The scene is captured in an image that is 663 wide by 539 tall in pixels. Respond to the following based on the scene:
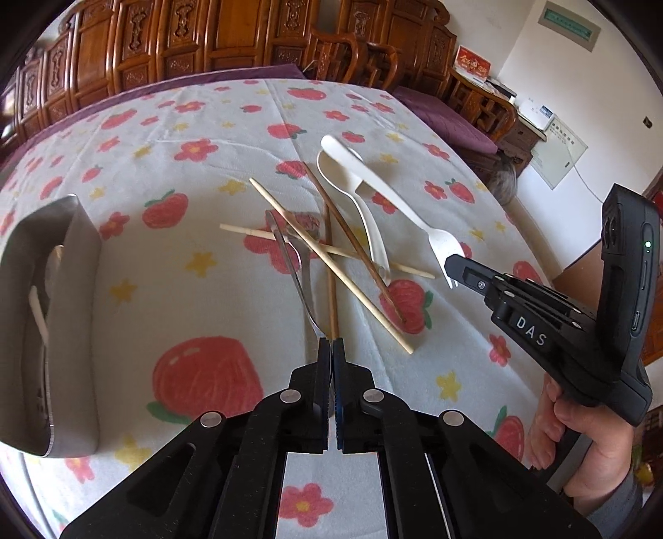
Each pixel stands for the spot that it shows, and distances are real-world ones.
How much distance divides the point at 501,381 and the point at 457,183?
0.29 m

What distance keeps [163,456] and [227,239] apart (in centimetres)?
18.0

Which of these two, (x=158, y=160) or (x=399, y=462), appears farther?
(x=158, y=160)

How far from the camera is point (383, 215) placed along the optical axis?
25.5 cm

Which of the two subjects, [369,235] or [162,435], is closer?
[162,435]

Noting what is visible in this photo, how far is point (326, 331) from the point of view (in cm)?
17.9

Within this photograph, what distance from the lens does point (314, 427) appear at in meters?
0.07

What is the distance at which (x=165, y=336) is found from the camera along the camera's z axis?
14.9cm

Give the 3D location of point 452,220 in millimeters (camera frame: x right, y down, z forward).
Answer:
(149, -76, 283)

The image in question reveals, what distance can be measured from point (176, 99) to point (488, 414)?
2.145 ft

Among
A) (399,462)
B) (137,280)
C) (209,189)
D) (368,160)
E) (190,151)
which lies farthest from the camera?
(368,160)

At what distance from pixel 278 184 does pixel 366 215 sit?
97 mm

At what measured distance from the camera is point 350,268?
0.692 feet

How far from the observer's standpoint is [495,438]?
0.16 metres

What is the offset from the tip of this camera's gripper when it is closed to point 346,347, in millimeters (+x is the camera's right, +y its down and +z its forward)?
(11, 11, 46)

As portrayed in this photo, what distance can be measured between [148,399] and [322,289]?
6.05 inches

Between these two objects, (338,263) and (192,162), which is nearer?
(338,263)

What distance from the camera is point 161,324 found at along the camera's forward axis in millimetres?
152

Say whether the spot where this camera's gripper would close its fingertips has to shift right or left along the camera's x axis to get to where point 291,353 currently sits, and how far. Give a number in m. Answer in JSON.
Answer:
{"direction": "left", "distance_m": 0.026}

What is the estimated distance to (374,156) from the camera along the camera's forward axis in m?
0.31

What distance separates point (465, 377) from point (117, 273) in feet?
1.01

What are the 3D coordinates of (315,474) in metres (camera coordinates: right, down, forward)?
(-0.010, 0.122, 0.128)

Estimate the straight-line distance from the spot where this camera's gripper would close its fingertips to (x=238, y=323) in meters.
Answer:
0.07

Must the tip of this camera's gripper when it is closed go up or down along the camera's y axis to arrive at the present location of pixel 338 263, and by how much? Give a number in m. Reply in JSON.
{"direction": "up", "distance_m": 0.051}

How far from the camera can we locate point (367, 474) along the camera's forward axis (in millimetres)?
133

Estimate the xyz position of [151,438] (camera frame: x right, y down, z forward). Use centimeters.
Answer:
(-11.7, 10.2, 11.1)

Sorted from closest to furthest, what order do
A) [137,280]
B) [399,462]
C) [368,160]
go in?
1. [399,462]
2. [137,280]
3. [368,160]
